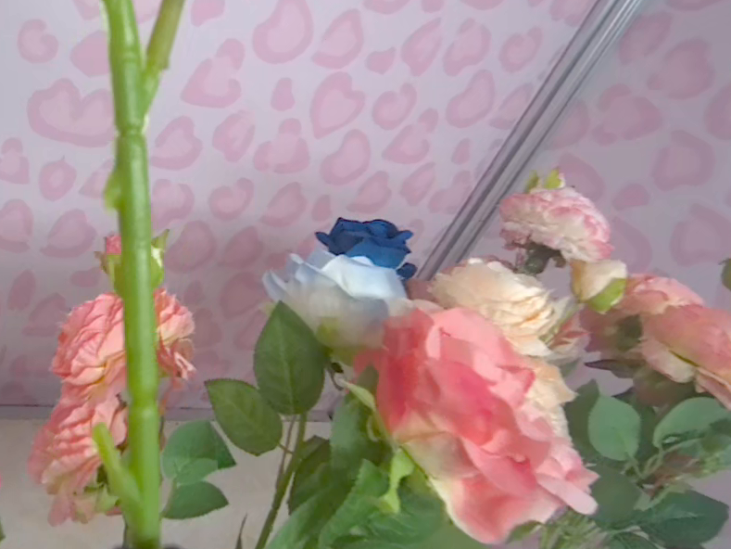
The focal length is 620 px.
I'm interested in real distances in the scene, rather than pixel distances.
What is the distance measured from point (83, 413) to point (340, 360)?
0.514ft

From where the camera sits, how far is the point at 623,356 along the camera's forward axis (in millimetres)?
566

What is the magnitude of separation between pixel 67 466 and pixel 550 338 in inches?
12.32

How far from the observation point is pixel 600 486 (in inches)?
18.35

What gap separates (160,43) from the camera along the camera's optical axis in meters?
0.080

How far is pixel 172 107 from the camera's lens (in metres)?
0.633

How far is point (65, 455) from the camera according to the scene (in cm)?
28.1

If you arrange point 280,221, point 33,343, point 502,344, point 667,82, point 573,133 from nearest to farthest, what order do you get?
point 502,344 → point 33,343 → point 280,221 → point 667,82 → point 573,133

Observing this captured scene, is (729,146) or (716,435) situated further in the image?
(729,146)

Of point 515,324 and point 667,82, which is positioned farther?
point 667,82

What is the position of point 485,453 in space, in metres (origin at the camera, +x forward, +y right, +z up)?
(0.300, 0.044, -0.069)

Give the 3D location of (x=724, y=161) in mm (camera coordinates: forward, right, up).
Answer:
(837, 357, 118)

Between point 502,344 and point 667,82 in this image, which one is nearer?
point 502,344

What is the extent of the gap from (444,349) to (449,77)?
2.000ft

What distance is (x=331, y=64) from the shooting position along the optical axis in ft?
2.384

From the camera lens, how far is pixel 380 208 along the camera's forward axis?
0.900 metres

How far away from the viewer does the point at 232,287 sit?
0.829m

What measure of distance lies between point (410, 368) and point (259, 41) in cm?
47.1

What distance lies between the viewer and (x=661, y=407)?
0.501 meters

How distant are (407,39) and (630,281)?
0.358 m

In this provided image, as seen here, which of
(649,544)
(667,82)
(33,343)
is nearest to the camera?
(649,544)

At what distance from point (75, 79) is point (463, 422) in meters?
0.463

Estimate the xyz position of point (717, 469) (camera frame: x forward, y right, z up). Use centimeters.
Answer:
(52.9, 21.5, -11.8)
